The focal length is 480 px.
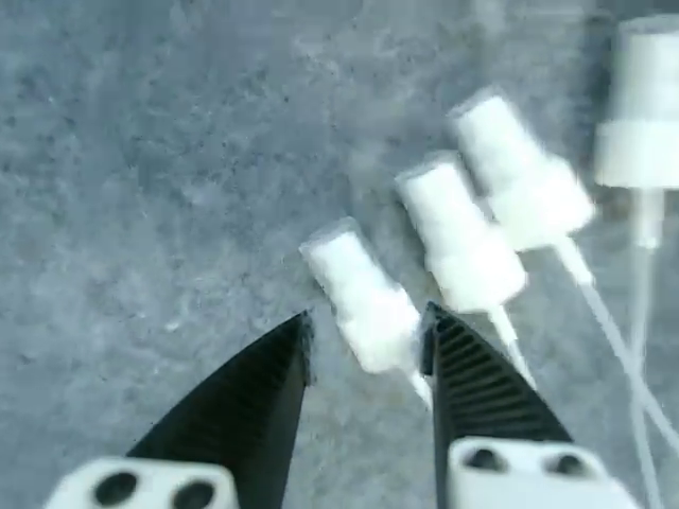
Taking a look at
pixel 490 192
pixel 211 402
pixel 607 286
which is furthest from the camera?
pixel 607 286

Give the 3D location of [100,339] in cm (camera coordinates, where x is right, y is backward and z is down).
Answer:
(-7.6, -15.4, 2.7)

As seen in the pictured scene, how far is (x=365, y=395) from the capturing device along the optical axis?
0.158 metres

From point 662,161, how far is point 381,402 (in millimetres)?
105

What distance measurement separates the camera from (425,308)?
0.149 m

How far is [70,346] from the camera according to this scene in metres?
0.155

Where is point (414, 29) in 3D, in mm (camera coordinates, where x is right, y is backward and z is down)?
(20, -129, -60)

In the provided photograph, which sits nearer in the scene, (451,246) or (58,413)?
(451,246)

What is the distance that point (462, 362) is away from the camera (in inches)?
4.24

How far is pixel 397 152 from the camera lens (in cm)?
13.7

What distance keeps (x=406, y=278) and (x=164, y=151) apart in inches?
3.16

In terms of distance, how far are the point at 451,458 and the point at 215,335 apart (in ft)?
0.313

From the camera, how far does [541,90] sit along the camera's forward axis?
133 mm

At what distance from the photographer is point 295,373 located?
114mm

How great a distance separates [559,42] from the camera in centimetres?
12.9

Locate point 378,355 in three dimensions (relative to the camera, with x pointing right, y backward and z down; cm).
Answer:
(1.1, -13.5, 2.8)

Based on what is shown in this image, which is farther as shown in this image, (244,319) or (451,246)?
(244,319)

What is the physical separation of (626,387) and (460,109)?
106 mm

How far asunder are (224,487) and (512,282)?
8.7cm

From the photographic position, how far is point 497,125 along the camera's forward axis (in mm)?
122

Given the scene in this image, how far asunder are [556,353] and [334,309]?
2.87 inches

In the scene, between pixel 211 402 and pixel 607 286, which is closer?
pixel 211 402

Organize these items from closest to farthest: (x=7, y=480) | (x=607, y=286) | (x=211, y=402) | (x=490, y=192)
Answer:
(x=211, y=402) < (x=490, y=192) < (x=607, y=286) < (x=7, y=480)
